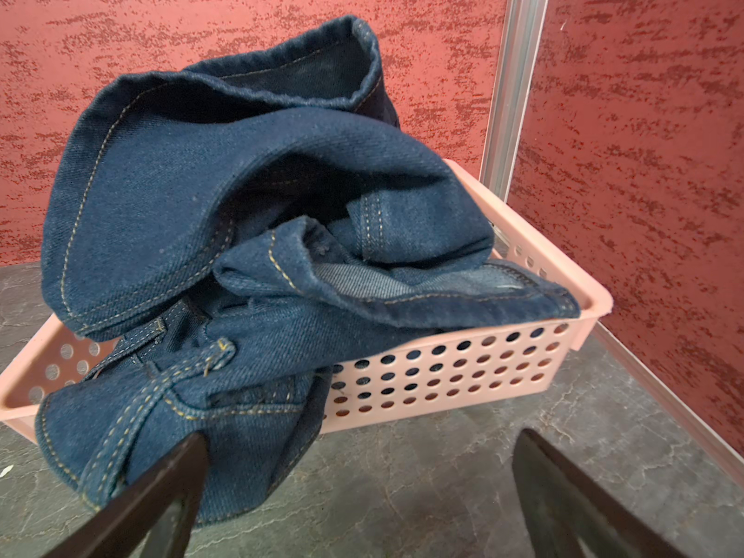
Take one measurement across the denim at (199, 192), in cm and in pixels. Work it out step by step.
Actual span ≈ 17.1 cm
Opposite edges: (130, 75), (324, 403)
Span in pixels = √((324 − 130)² + (403 − 75)²) = 381 px
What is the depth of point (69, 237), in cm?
13.3
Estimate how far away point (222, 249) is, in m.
0.118
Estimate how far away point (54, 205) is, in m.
0.136
